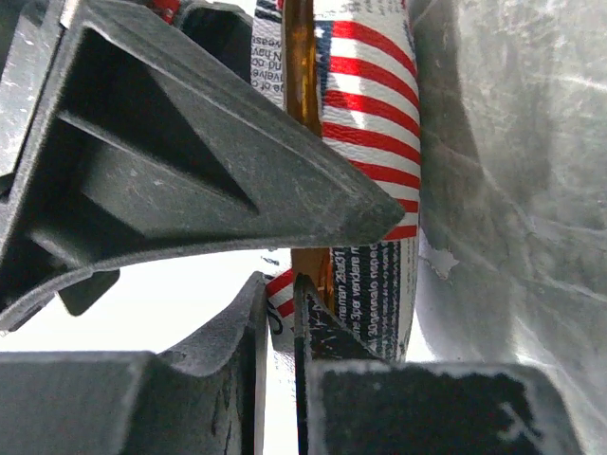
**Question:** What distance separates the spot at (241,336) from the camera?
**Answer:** About 8.6 cm.

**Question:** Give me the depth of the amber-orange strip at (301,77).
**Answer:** About 11.0 cm.

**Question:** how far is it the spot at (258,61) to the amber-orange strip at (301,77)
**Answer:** About 1.3 cm.

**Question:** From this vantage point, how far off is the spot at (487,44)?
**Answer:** About 10.2 cm.

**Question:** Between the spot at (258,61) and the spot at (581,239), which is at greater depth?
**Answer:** The spot at (258,61).

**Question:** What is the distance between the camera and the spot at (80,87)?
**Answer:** About 9.0 cm.

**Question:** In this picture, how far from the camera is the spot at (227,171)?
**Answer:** About 9.8 cm.

